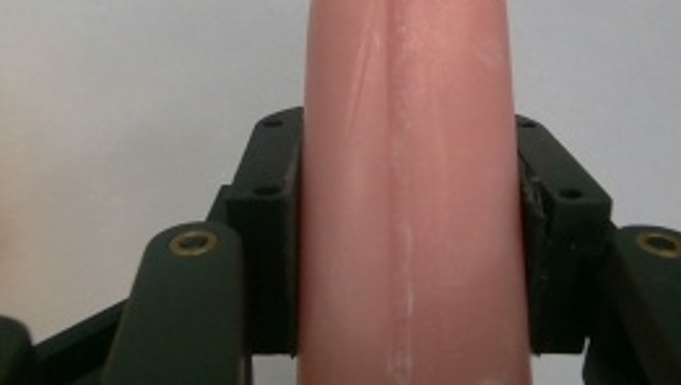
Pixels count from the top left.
straight-line distance the pink sausage at (411, 209) to pixel (258, 22) = 15.9 cm
straight-line distance pixel (276, 323) to pixel (471, 152) = 3.9 cm
straight-line distance pixel (9, 206) to pixel (300, 165) = 13.5 cm
straight-line distance pixel (495, 45) to pixel (664, 248) = 3.9 cm
